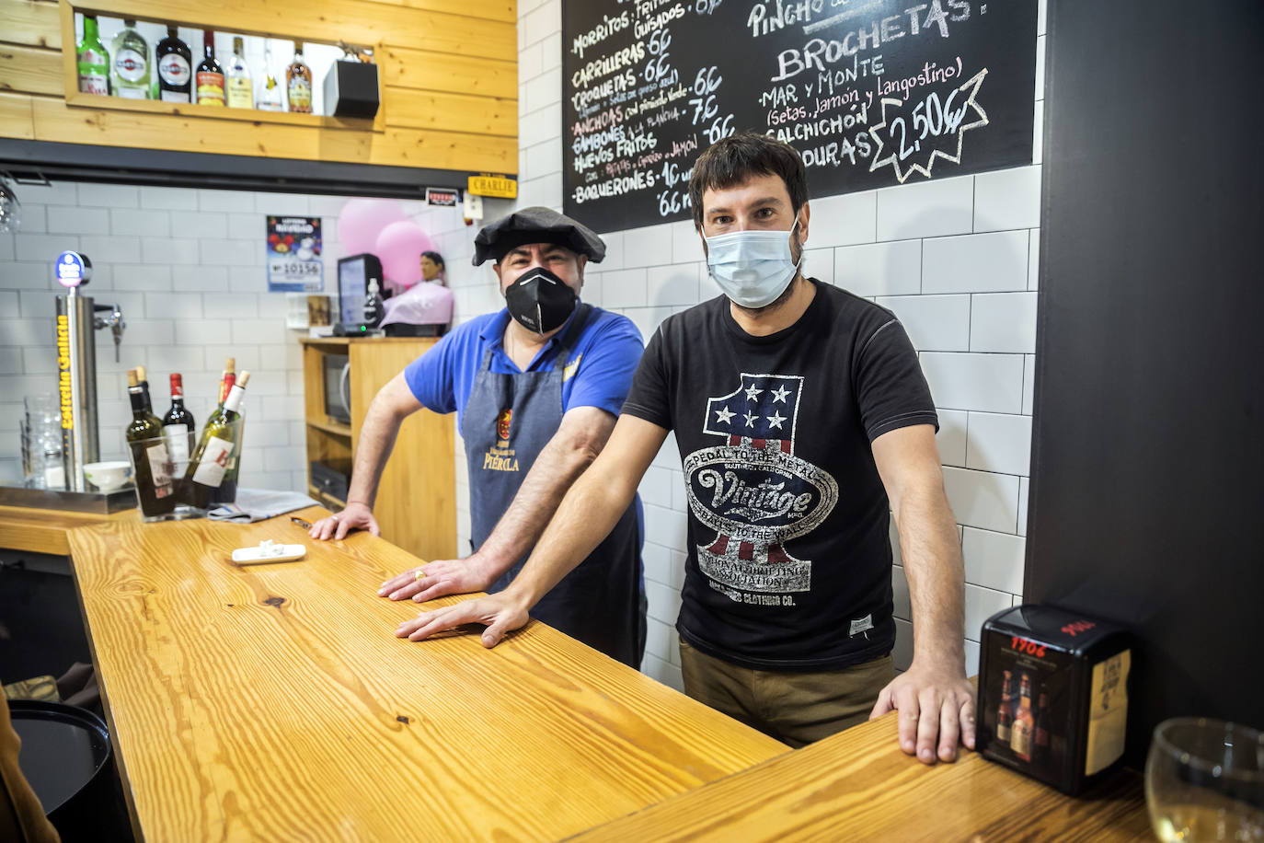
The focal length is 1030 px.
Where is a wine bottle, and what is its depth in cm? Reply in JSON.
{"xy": [148, 453], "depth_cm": 211.3}
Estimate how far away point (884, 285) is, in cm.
210.5
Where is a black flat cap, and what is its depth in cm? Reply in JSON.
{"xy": [536, 233], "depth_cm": 212.6}
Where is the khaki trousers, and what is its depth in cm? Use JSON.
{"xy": [787, 694], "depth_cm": 171.7}
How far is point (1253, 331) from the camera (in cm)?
100.1
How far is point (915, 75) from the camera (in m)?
1.997
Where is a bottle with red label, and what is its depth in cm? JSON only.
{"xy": [216, 449], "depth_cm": 219.1}
